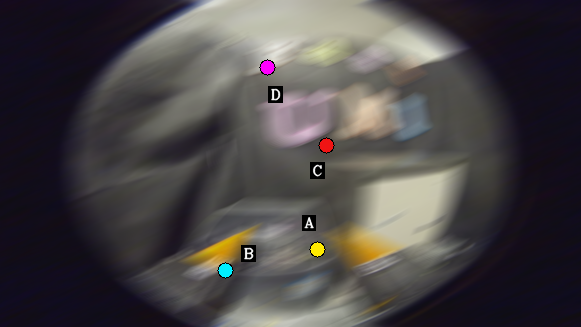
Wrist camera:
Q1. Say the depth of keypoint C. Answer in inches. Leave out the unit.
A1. 29.1

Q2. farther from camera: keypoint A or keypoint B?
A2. keypoint A

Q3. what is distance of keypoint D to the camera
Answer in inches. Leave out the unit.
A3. 26.6

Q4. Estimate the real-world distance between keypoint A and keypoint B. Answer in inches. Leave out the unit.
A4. 11.7

